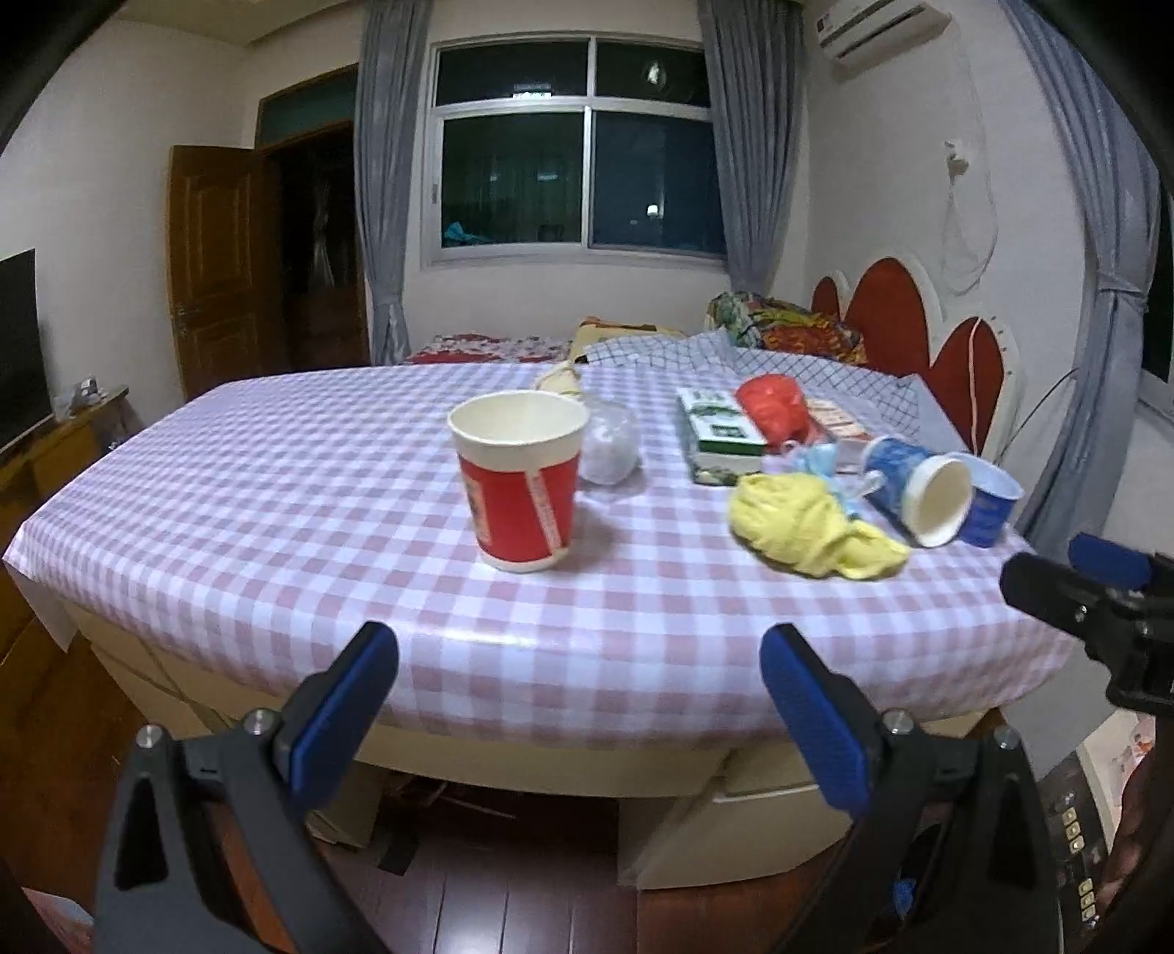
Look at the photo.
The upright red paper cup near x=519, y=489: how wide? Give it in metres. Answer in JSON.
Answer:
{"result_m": 0.055}
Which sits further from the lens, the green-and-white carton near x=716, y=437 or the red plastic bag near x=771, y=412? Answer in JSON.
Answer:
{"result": "red plastic bag"}
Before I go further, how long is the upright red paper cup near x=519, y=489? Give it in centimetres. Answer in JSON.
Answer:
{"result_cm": 9.4}
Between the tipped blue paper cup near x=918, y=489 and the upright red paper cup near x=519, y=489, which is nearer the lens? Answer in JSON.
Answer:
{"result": "upright red paper cup"}
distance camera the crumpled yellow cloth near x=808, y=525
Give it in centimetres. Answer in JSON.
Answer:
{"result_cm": 21.8}
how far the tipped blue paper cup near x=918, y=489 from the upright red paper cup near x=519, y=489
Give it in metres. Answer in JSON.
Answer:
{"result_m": 0.249}
